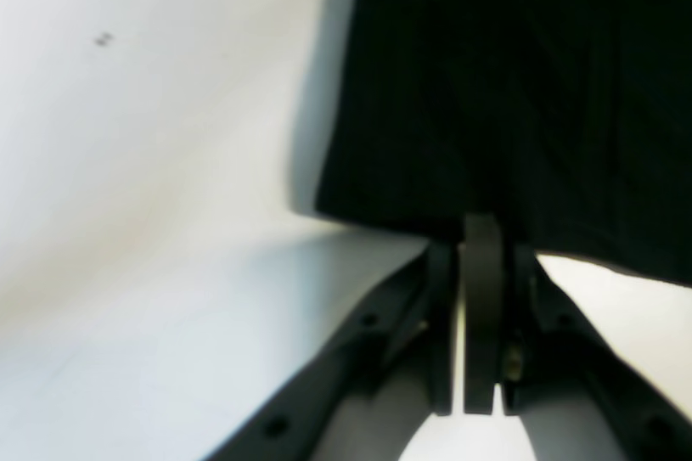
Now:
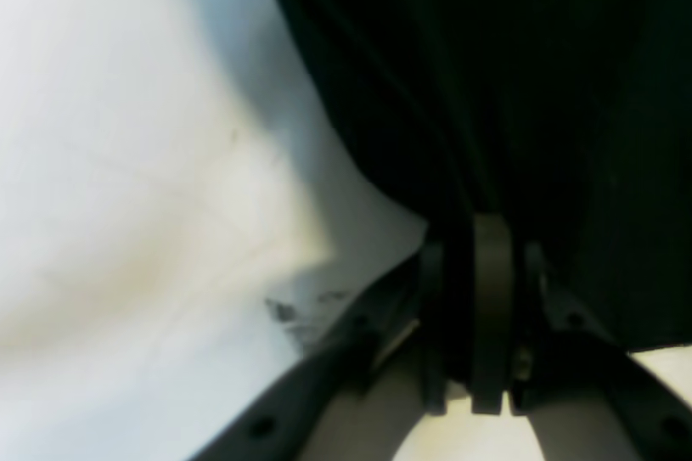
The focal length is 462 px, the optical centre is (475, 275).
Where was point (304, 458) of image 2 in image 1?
on the gripper
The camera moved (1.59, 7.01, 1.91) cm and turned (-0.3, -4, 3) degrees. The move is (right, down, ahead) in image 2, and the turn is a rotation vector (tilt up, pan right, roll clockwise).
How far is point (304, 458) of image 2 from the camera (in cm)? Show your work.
Match in image 1: it moves with the camera, so can't triangulate
Depth ≈ 5.8 cm
